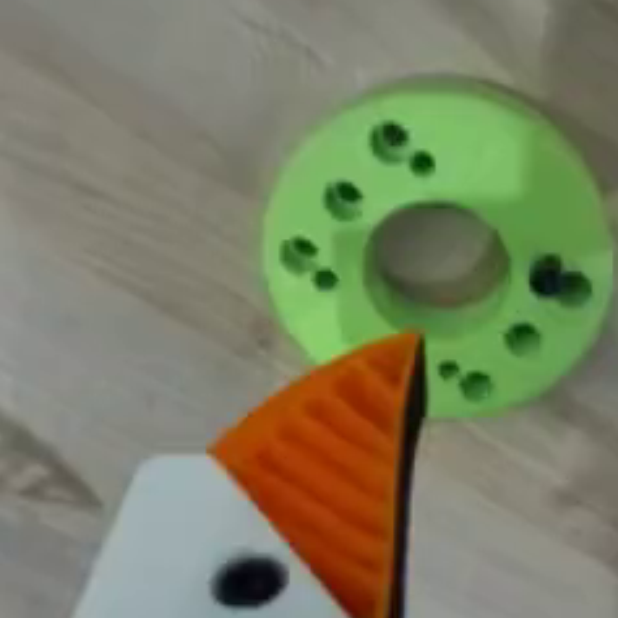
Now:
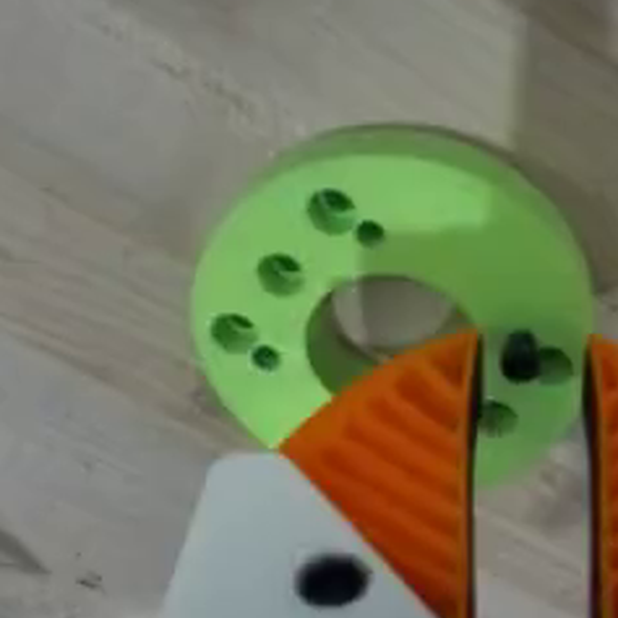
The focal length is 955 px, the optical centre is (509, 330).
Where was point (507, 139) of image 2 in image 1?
[539, 88]
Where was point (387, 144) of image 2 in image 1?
[439, 88]
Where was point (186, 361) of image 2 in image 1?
[246, 296]
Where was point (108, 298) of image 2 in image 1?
[183, 235]
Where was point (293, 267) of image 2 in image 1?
[352, 198]
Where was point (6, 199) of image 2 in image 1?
[103, 142]
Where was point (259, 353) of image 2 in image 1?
[318, 276]
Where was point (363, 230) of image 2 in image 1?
[416, 162]
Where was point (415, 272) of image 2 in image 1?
[460, 198]
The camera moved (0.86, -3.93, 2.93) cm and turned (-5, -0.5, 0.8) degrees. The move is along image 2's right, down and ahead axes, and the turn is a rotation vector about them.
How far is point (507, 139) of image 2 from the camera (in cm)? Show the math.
Match in image 1: (539, 88)
Lens distortion: small
Corrected for the turn = (539, 88) rotated by (5, 0.5, -0.8) degrees = (544, -3)
Disparity in y = -3 − 139 = -142 px
Pixels from centre = -3 − 330 = -333 px
Depth = (focal length × move down − pixels from centre × move ahead) / disparity = (955 × (-3.93) − (-333) × 2.93) / (-142) = (-3753.15 − (-975.69)) / (-142) = -2777.46 / (-142) = 19.6 cm
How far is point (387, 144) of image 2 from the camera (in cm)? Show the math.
Match in image 1: (439, 88)
Lens distortion: small
Corrected for the turn = (439, 88) rotated by (5, 0.5, -0.8) degrees = (442, -2)
Disparity in y = -2 − 144 = -146 px
Pixels from centre = -2 − 330 = -332 px
Depth = (focal length × move down − pixels from centre × move ahead) / disparity = (955 × (-3.93) − (-332) × 2.93) / (-146) = (-3753.15 − (-972.76)) / (-146) = -2780.39 / (-146) = 19.0 cm
